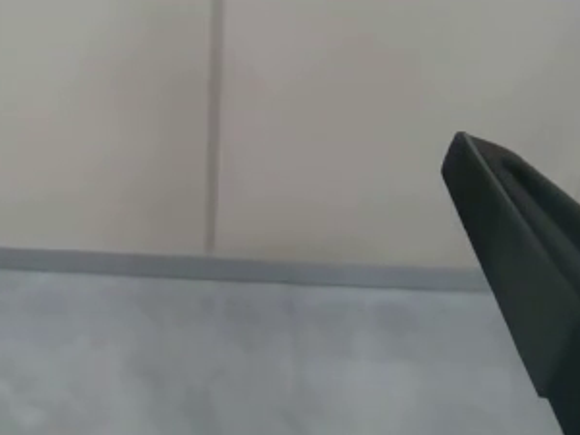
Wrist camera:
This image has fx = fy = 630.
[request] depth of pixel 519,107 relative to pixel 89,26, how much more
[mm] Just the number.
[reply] 114
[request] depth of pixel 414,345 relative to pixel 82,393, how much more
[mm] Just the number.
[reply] 118
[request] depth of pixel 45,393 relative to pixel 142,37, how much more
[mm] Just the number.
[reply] 184
